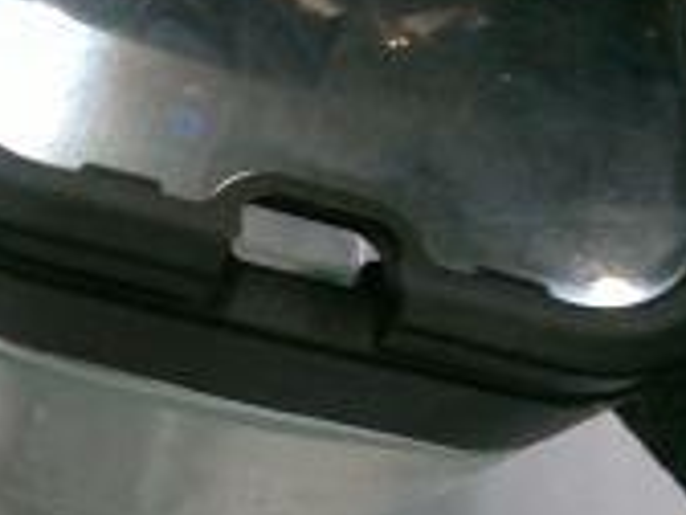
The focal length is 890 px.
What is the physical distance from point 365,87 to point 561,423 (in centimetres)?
3.5

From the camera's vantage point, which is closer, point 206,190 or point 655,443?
point 206,190

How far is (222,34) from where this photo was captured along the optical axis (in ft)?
0.255

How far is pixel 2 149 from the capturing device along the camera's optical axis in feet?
0.218

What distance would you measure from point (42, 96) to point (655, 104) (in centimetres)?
5.7

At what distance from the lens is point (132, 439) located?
91mm

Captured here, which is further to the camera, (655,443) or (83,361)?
(655,443)

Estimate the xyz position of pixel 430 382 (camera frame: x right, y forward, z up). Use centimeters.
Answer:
(0.7, 7.8, -1.0)

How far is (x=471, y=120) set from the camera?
3.24 inches

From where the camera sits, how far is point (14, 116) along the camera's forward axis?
6.8 centimetres

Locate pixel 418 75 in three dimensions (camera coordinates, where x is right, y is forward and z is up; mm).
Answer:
(6, 82, 16)

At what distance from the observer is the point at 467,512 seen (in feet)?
0.524

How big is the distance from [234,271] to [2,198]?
20 millimetres

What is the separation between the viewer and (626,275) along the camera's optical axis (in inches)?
3.15

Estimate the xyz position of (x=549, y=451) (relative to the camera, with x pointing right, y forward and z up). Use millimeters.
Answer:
(36, 171, -35)

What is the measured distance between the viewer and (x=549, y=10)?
0.299ft

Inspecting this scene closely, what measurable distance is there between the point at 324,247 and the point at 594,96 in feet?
0.101

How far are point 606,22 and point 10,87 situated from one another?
5.8 cm

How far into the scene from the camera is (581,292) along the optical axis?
7.8 centimetres
